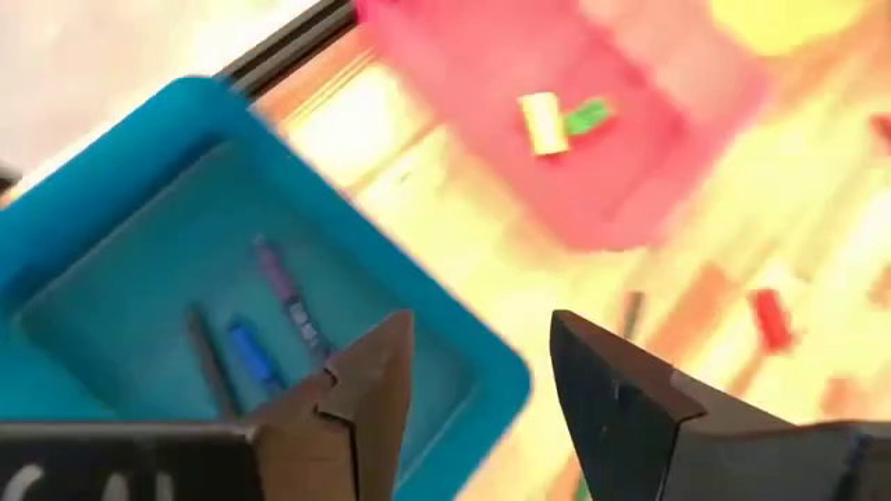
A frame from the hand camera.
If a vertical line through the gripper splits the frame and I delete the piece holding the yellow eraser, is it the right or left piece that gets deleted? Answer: right
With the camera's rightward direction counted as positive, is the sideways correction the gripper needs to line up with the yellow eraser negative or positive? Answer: positive
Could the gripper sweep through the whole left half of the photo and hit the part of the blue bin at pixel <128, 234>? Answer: yes
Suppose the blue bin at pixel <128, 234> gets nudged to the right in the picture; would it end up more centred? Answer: yes
